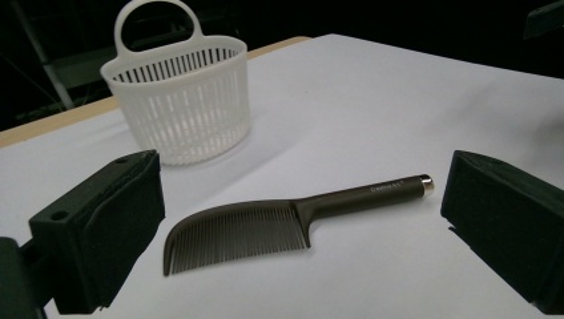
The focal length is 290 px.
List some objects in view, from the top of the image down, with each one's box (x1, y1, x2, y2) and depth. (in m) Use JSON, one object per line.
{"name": "white plastic basket", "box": [101, 0, 250, 165], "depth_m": 0.250}
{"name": "black comb", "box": [164, 175, 434, 276], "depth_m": 0.220}

